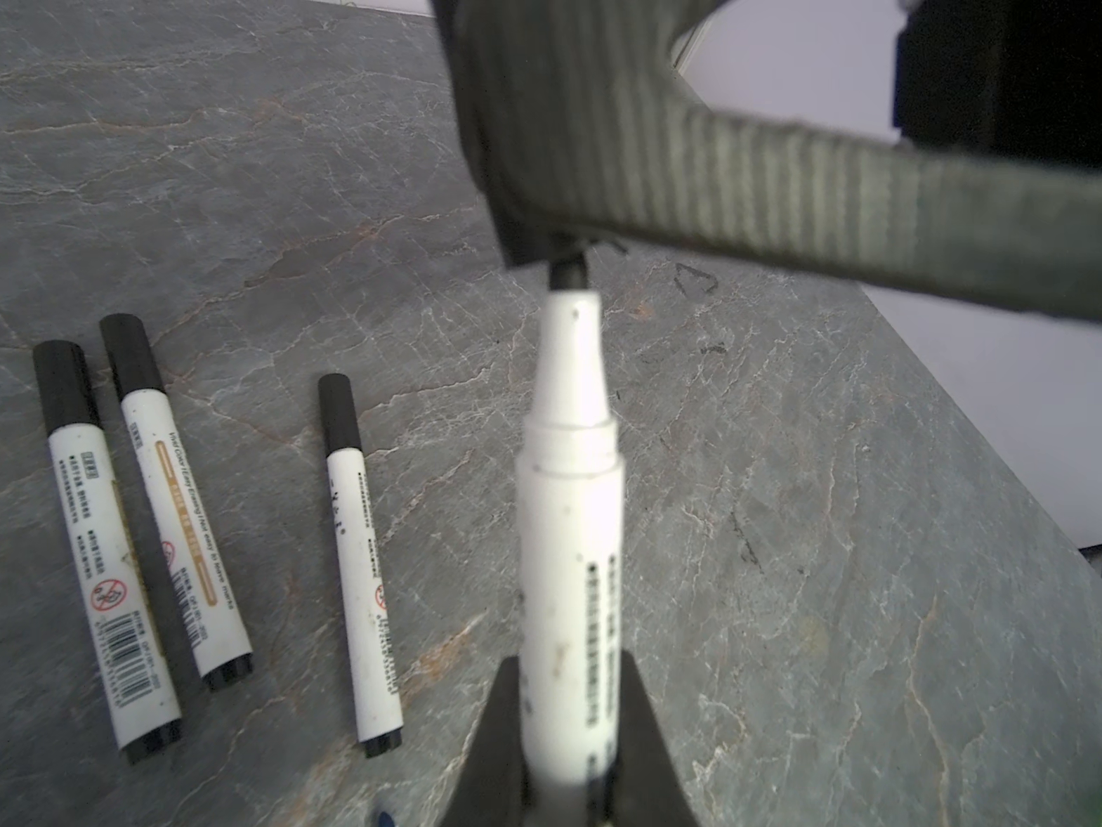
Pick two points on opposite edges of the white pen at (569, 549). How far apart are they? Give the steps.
Physical size ≈ 1.2 cm
Edges: (520, 549), (621, 549)
Size in the image = 621 − 520 = 101 px
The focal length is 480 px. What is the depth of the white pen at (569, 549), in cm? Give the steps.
Distance = focal length × physical size / size in the image = 480 × 1.2 / 101 = 5.7 cm
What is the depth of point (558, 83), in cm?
3.6
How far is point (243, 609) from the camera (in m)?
0.166
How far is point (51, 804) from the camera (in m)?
0.130
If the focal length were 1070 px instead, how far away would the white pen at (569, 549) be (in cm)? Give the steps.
Distance = focal length × physical size / size in the image = 1070 × 1.2 / 101 = 12.7 cm
